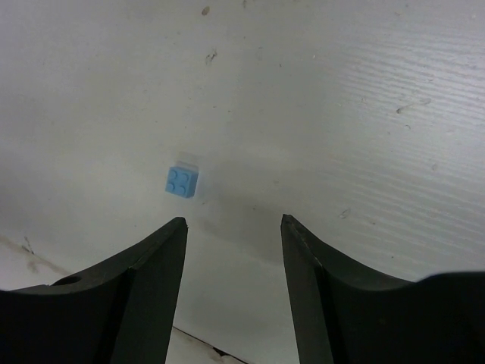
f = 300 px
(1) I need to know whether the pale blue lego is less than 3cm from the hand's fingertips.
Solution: No.
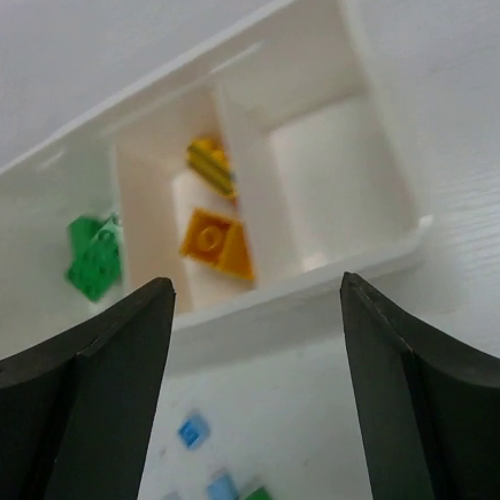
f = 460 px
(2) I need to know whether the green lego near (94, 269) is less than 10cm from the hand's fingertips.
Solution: No.
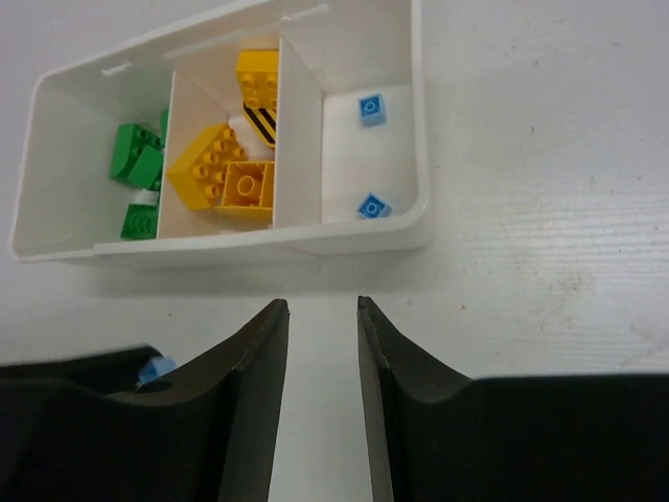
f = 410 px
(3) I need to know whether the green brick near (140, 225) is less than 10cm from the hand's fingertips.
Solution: No.
